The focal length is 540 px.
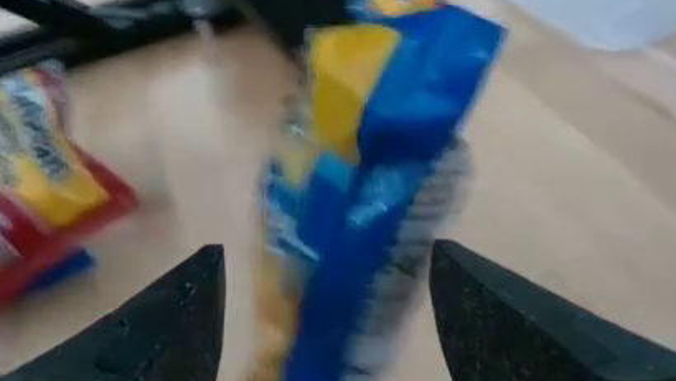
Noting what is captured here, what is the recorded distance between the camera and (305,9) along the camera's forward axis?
0.121 m

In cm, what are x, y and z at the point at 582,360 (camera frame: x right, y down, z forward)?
(2.8, 2.0, 6.6)

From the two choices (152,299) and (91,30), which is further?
(91,30)

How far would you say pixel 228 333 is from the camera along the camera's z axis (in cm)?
25.1

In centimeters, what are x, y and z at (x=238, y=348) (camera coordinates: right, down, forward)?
(-4.6, 7.3, 24.6)

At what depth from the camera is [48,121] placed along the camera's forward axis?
26.2 centimetres

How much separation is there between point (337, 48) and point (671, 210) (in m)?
0.249

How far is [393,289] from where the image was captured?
0.109 metres

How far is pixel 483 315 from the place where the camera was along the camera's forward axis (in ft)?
0.285

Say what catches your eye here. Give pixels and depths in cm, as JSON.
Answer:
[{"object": "packet", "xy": [363, 183], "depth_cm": 9.7}]

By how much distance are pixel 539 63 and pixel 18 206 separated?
330mm

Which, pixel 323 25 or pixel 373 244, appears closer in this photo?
pixel 373 244

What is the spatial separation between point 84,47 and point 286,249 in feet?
1.336

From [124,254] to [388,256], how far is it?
227 millimetres

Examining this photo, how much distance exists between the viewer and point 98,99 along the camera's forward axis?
40.2 cm

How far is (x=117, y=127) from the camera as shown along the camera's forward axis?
0.374 m

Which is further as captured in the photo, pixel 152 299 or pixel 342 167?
pixel 342 167

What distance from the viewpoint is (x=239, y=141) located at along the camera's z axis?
349mm
